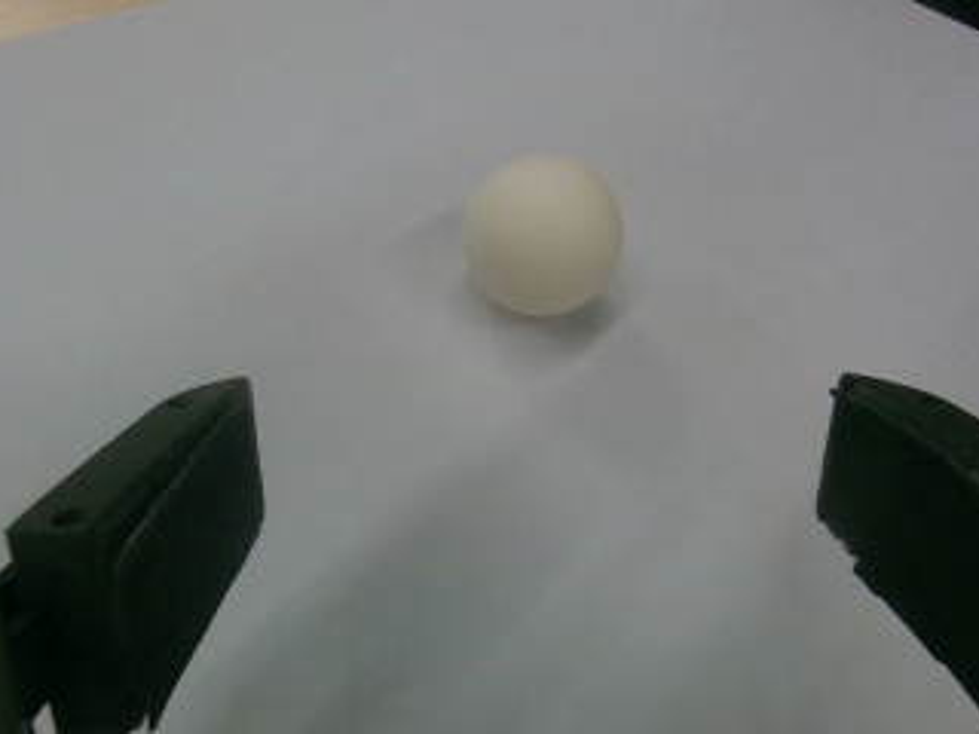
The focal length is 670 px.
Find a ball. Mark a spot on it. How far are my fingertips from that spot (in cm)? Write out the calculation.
Where the fingertips would meet: pixel (531, 411), depth ≈ 11.4 cm
Ball: pixel (546, 233), depth ≈ 15.2 cm
Forward = object depth - fingertip depth = 15.2 - 11.4 = 3.8 cm
Right of the fingertips ≈ 0.7 cm
Down from the fingertips ≈ -3.8 cm
Straight-line distance = √(forward² + right² + down²) = √(3.8² + 0.7² + (-3.8)²) = 5.4 cm
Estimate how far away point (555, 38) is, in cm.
26.7
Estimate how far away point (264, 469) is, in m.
0.15
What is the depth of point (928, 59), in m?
0.29
